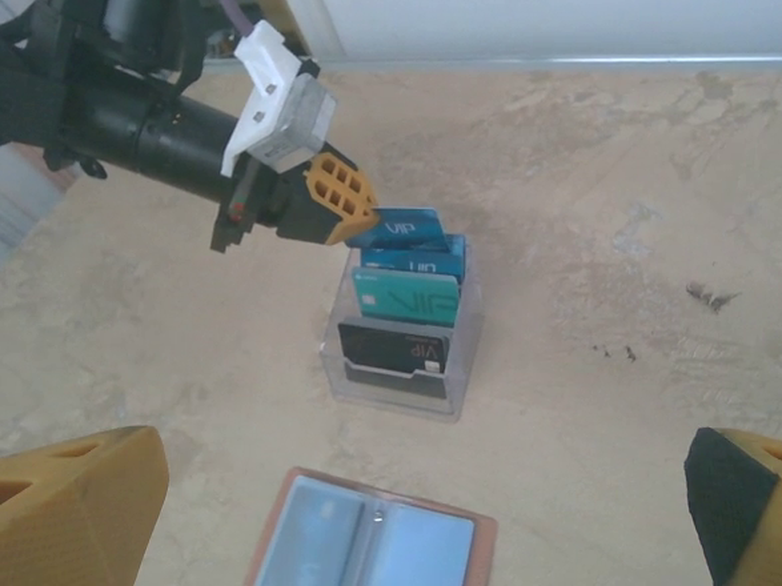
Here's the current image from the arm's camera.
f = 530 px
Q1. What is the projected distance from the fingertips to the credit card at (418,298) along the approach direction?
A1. 0.275 metres

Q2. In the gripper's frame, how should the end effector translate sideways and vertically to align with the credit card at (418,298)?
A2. left: 0.007 metres / down: 0.131 metres

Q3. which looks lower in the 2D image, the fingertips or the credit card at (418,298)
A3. the fingertips

